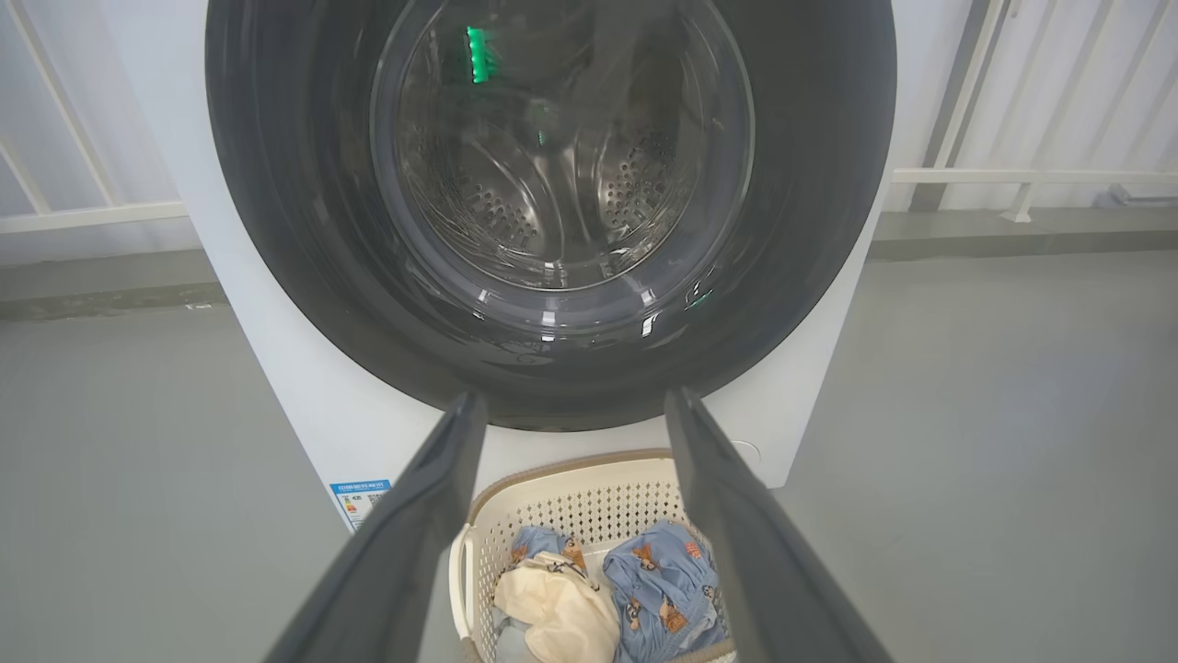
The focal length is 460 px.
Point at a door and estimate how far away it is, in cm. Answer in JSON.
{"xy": [562, 305], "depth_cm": 44.8}
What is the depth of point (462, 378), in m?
0.401
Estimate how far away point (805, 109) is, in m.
0.320
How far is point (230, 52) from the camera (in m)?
0.260
